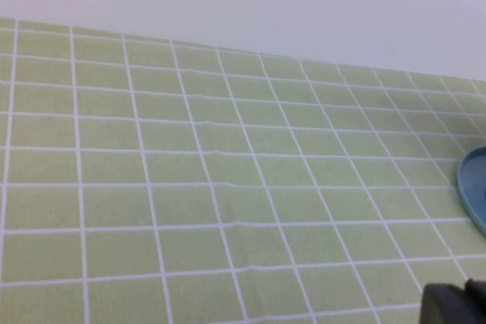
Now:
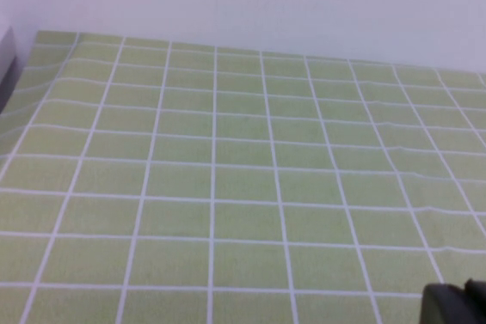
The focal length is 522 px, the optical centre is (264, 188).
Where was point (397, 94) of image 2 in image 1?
[220, 85]
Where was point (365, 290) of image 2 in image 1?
out of view
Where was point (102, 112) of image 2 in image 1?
out of view
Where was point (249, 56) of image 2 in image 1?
[58, 34]
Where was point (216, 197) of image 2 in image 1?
[5, 227]
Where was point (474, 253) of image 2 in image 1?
[275, 269]
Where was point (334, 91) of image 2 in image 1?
[153, 82]
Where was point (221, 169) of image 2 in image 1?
[14, 190]
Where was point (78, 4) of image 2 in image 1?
out of view
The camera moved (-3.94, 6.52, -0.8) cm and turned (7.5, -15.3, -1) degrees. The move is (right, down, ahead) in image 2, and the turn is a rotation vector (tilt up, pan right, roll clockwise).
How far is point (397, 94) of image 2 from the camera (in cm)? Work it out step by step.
Same point in image 1: (220, 85)
Lens distortion: small
Without the rotation = (220, 85) rotated by (-7.5, 15.3, 1) degrees = (362, 155)
Parallax in y = 155 - 94 = 61 px
Pixels from centre = 155 - 188 = -33 px
Depth = (focal length · move down - pixels from centre · move ahead) / parallax = (522 · 6.52 - (-33) · (-0.8)) / 61 = (3403.44 - 26.4) / 61 = 3377.04 / 61 = 55.4 cm
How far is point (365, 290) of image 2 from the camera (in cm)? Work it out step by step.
Same point in image 1: out of view, so can't triangulate
Depth ≈ 32.7 cm
